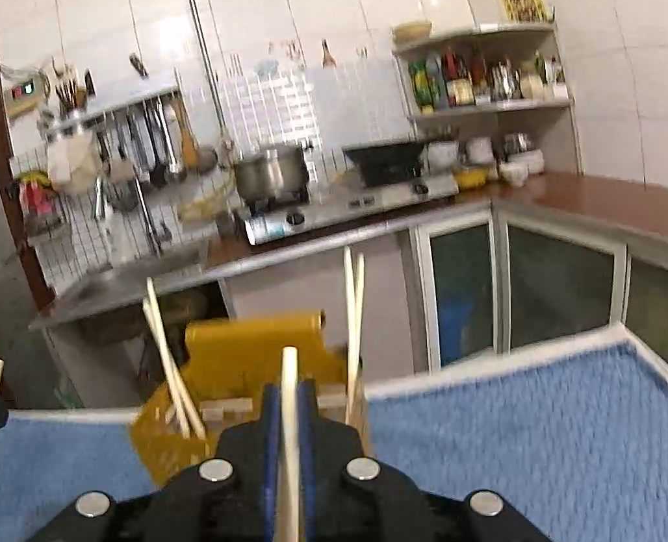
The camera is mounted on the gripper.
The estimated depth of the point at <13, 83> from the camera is 116 cm.
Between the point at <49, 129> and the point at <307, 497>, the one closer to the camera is the point at <307, 497>.
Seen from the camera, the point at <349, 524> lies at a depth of 7 cm.
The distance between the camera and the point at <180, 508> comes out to 6 cm.
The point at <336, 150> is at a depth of 166 cm.
